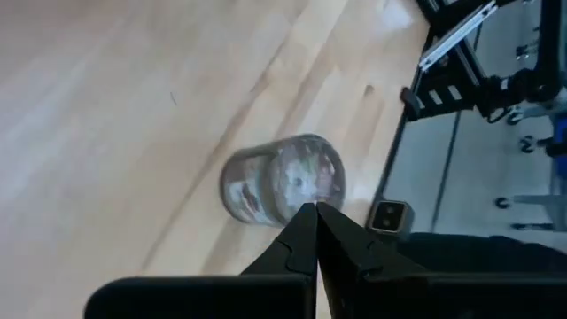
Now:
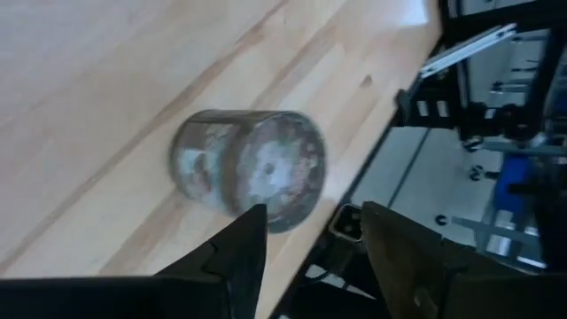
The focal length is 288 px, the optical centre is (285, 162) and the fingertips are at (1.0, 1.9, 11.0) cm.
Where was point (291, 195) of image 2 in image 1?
[322, 199]
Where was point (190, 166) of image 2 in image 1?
[238, 194]
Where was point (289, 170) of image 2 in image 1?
[314, 180]
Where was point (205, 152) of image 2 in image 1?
[247, 182]
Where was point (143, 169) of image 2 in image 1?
[203, 207]
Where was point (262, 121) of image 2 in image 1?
[283, 147]
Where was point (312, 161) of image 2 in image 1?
[331, 169]
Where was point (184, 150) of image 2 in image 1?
[230, 184]
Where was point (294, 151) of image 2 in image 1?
[314, 163]
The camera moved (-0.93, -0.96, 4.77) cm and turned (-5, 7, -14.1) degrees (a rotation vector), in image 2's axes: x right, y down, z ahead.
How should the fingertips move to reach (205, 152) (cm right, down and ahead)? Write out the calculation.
Same point in image 1: (247, 182)
Lens distortion: small
With the camera's turn undone = (247, 182) rotated by (5, -7, 14.1) degrees = (210, 143)
Parallax in y = 143 - 152 = -9 px, too small to triangulate
Depth by eye: about 17.7 cm
Right of the camera = (x - centre x) * depth / focal length = (205 - 285) * 17.7 / 288 = -4.9 cm
Down from the camera = (y - centre y) * depth / focal length = (152 - 162) * 17.7 / 288 = -0.6 cm
Offset = (right, down, depth) - fingertips = (-4.9, -0.6, 17.7) - (1.0, 1.9, 11.0) = (-5.9, -2.5, 6.7) cm
If I closed now, would that point be between the fingertips? no
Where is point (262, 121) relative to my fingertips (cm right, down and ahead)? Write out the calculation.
Same point in image 1: (283, 147)
Lens distortion: small
With the camera's turn undone = (283, 147) rotated by (5, -7, 14.1) degrees = (255, 117)
Parallax in x = 255 - 262 = -7 px, too small to triangulate
Depth by eye: about 15.9 cm
Right of the camera = (x - centre x) * depth / focal length = (262 - 285) * 15.9 / 288 = -1.3 cm
Down from the camera = (y - centre y) * depth / focal length = (121 - 162) * 15.9 / 288 = -2.3 cm
Offset = (right, down, depth) - fingertips = (-1.3, -2.3, 15.9) - (1.0, 1.9, 11.0) = (-2.3, -4.2, 4.9) cm
If I closed now, would that point be between the fingertips? no
